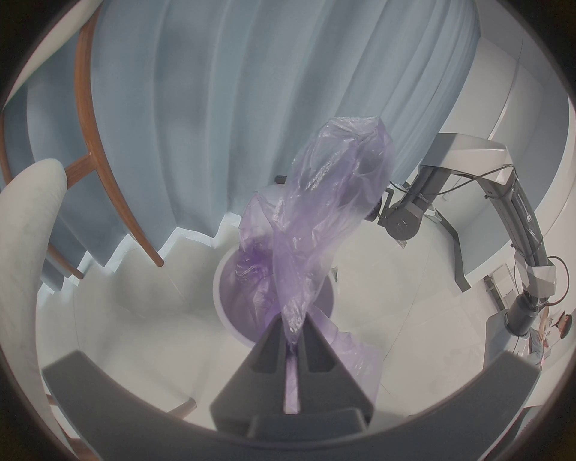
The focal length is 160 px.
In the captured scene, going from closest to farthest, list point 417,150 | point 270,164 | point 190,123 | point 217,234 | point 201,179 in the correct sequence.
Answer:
1. point 190,123
2. point 201,179
3. point 270,164
4. point 217,234
5. point 417,150

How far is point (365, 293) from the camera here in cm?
57.5

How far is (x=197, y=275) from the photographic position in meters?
0.440

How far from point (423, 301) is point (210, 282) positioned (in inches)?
39.31

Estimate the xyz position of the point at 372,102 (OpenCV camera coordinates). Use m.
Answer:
(0.330, -0.500, 0.453)

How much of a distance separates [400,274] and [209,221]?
0.915 meters

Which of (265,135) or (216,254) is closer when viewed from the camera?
(265,135)

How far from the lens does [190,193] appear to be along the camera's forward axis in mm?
375

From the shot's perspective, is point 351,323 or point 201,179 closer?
point 201,179

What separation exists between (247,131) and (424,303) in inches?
42.24

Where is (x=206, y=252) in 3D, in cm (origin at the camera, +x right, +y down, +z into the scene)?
(-28.1, 7.6, 49.7)

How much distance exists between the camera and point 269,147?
382 mm

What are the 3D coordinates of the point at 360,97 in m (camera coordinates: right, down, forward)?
(0.272, -0.503, 0.438)

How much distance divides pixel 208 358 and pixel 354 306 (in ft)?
1.661

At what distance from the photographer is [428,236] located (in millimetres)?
1095

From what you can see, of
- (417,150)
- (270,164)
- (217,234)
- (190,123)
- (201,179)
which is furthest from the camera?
(417,150)

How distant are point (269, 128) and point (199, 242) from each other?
436mm

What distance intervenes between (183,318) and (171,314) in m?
0.037

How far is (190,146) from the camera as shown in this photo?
10.82 inches

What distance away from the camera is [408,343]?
0.454 metres

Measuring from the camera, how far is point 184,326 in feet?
1.106

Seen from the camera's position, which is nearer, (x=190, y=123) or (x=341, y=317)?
(x=190, y=123)

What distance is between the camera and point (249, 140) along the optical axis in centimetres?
37.0
